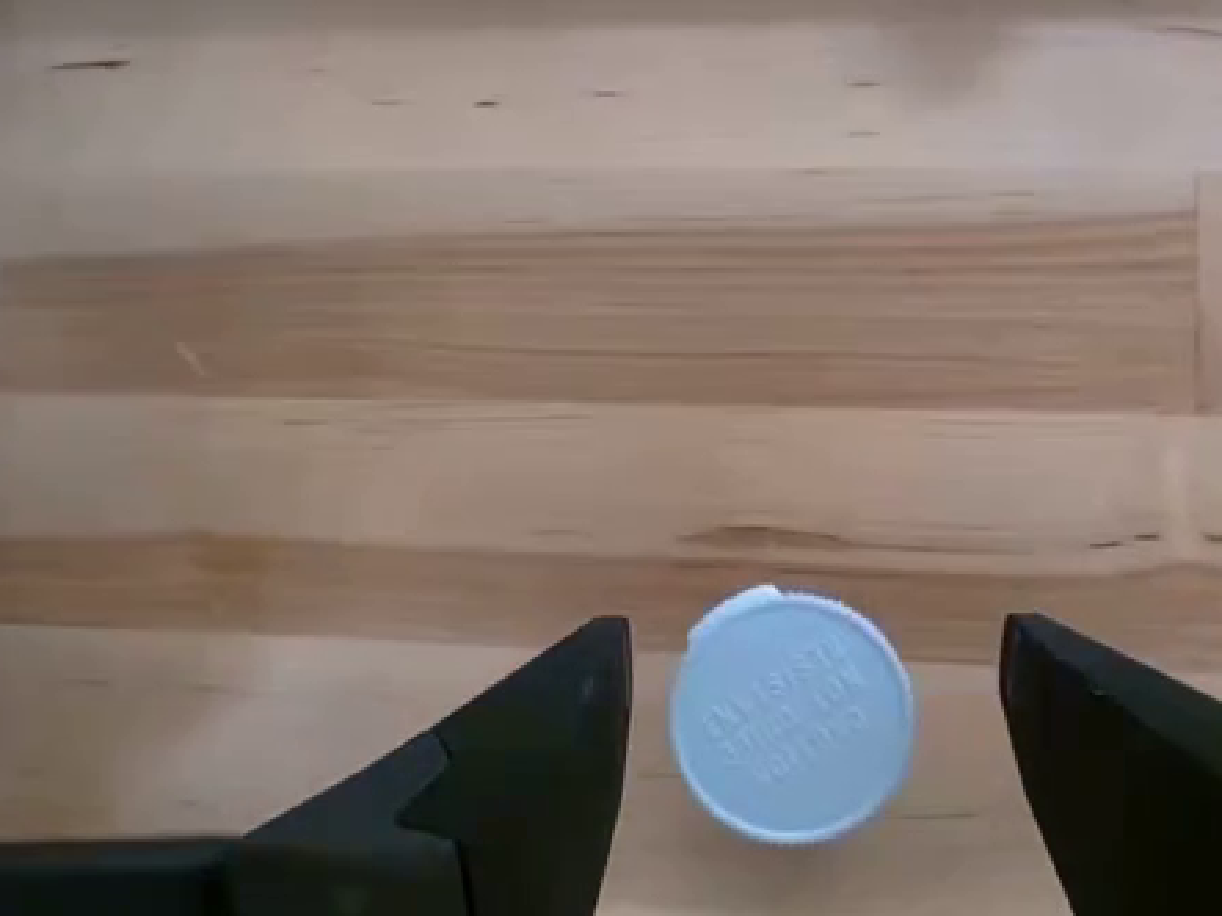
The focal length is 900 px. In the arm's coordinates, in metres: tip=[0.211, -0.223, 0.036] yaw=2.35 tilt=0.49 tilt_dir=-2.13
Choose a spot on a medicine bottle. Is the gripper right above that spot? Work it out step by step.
Medicine bottle: pixel (793, 710)
Spot straight below the gripper: (828, 646)
Gap right in the picture ≈ -0.003 m
Gap up in the picture ≈ -0.006 m
Picture right, in the arm's axes = (cos(yaw), sin(yaw)) = (cos(2.35), sin(2.35)) = (-0.703, 0.711)
Picture up, in the arm's axes = (-sin(yaw), cos(yaw)) = (-0.711, -0.703)
Move = gap right * picture right + gap up * picture up = -0.003 * (-0.703, 0.711) + (-0.006) * (-0.711, -0.703) = (0.006, 0.002) m
New position = tip + move = (0.211, -0.223) + (0.006, 0.002) = (0.217, -0.221) m
Length of the move = sqrt(0.006^2 + 0.002^2) = 0.006 m
Lined up (within 0.02 m)? 0.006 < 0.02, so yes
